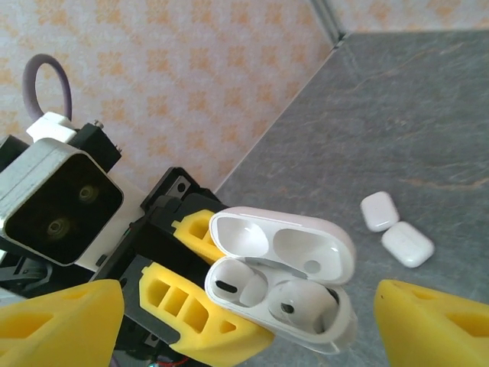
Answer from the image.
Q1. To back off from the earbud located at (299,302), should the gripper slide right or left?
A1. left

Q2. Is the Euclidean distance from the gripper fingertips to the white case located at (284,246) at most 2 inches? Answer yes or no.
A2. yes

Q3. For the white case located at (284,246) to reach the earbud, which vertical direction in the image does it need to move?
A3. down

